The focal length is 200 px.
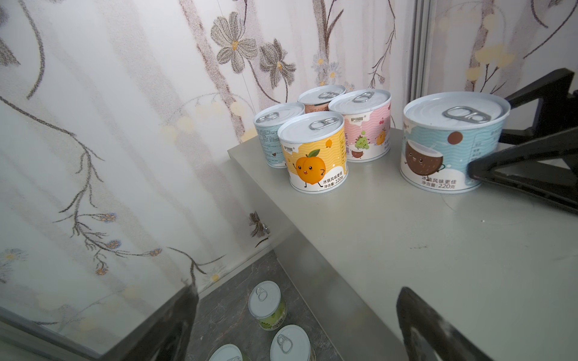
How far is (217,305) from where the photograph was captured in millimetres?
530

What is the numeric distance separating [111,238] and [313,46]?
634 millimetres

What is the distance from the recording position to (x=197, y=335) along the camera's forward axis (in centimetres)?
48.2

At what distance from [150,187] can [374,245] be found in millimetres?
474

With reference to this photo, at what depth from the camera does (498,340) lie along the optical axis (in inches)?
4.09

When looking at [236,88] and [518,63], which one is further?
[518,63]

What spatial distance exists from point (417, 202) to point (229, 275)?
1.860 feet

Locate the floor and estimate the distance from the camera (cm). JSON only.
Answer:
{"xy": [232, 316], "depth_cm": 49.8}

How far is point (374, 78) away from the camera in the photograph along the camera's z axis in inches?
26.31

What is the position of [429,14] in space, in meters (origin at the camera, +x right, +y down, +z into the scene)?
(0.416, -0.475, 0.625)

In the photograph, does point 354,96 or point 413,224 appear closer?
point 413,224

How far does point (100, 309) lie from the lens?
1.542ft

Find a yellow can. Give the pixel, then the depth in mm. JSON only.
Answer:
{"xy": [314, 152], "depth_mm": 202}

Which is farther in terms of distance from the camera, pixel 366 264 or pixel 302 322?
pixel 302 322

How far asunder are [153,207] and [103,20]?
328 mm

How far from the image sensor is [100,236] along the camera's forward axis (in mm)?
422

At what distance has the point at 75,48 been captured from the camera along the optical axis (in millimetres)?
318

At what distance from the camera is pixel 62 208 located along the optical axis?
376mm

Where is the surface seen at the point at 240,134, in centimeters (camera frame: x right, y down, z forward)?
(-13.8, -10.3, 50.5)
